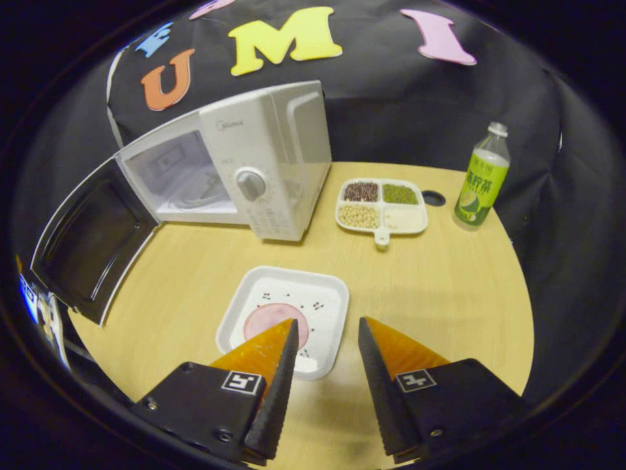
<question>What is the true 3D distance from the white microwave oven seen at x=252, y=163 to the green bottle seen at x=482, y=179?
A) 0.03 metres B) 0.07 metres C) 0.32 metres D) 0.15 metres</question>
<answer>C</answer>
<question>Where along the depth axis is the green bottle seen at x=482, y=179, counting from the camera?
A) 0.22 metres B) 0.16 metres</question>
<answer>A</answer>
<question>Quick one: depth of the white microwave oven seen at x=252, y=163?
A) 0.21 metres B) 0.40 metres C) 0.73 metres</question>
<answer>A</answer>
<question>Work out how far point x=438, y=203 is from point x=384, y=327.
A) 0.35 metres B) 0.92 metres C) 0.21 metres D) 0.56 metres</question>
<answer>A</answer>
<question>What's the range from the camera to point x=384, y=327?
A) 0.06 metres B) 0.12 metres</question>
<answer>B</answer>
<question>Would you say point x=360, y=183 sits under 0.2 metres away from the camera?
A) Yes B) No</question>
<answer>B</answer>
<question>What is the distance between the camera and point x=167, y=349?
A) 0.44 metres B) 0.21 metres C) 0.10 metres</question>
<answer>B</answer>
